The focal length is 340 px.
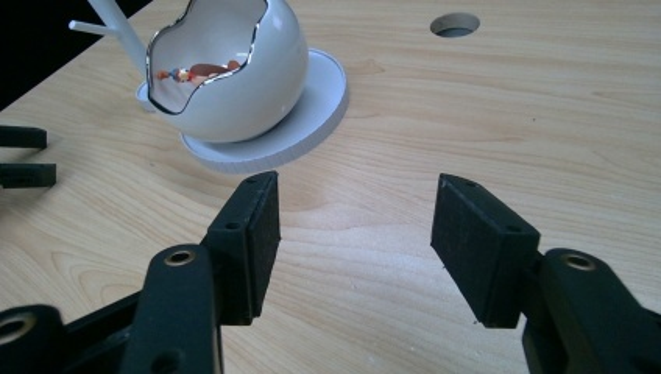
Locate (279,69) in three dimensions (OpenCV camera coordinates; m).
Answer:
(-0.035, -0.081, 0.235)

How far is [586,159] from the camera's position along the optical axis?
0.226m

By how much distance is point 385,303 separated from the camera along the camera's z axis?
19.9cm

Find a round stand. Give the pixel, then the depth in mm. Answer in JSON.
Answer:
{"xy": [325, 100], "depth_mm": 303}

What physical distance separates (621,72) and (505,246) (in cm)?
29.2

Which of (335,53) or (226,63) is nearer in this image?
(226,63)

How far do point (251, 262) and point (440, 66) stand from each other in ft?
0.991

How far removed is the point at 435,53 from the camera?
332 millimetres

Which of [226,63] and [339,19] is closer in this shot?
[226,63]

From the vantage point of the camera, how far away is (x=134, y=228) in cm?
28.1

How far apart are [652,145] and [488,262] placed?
23.3cm

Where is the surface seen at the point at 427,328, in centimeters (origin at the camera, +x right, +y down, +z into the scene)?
(5.4, 7.8, 18.6)

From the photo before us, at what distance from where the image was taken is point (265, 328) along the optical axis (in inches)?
8.11

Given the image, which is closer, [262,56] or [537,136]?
[262,56]

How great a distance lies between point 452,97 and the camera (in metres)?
0.290

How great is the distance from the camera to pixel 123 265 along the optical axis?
259mm

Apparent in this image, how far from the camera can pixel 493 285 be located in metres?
0.075

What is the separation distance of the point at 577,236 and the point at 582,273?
0.167m
